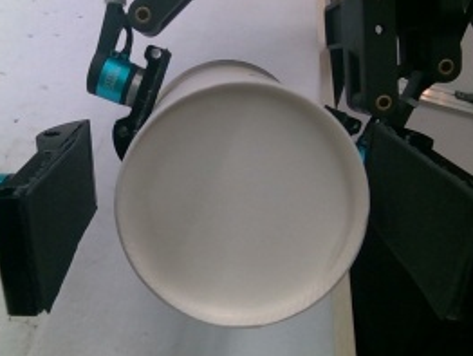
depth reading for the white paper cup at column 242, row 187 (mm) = 74
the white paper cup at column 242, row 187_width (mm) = 47
